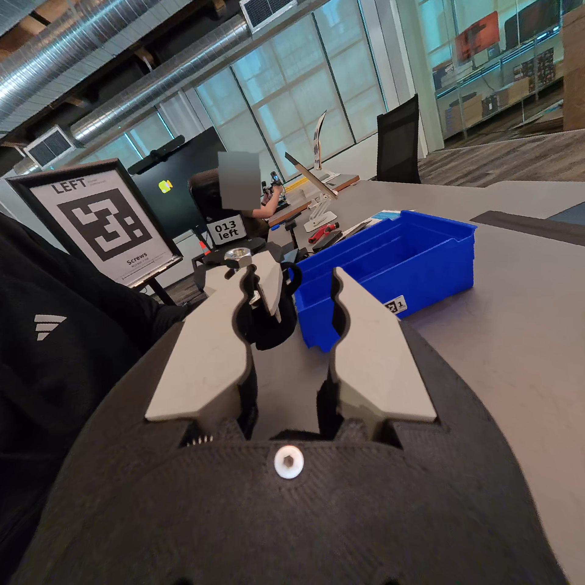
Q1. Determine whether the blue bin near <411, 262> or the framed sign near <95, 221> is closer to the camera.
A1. blue bin

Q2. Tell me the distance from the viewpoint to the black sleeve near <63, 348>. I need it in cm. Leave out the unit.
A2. 26.6

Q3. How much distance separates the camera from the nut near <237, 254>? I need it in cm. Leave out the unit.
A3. 16.6

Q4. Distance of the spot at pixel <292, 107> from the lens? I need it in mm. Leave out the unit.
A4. 4384

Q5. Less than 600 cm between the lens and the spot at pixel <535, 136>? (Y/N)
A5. Y

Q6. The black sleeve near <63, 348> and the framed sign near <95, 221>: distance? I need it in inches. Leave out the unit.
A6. 19.7

